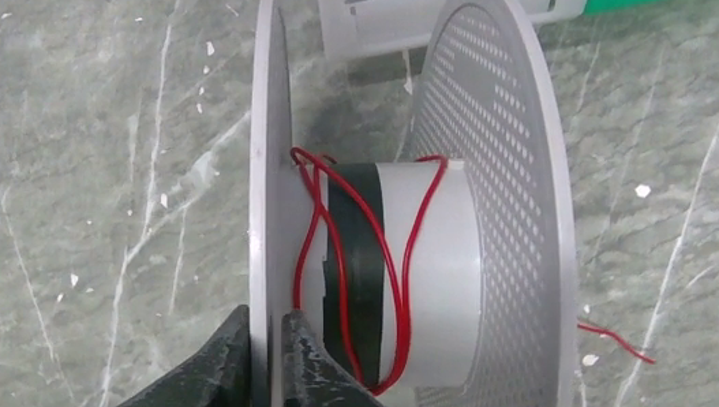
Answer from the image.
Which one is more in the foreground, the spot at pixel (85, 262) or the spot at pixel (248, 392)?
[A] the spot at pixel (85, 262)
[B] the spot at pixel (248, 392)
B

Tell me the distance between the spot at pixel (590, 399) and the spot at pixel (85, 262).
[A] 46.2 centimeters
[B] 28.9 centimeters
B

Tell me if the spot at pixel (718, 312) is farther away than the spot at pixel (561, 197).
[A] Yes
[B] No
A

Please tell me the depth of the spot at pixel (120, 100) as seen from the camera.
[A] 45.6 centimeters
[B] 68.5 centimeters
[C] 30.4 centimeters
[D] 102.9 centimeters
C

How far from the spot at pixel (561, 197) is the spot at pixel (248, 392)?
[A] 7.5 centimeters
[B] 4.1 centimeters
A

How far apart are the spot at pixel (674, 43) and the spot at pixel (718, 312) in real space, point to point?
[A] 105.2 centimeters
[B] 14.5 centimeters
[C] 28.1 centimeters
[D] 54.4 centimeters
B

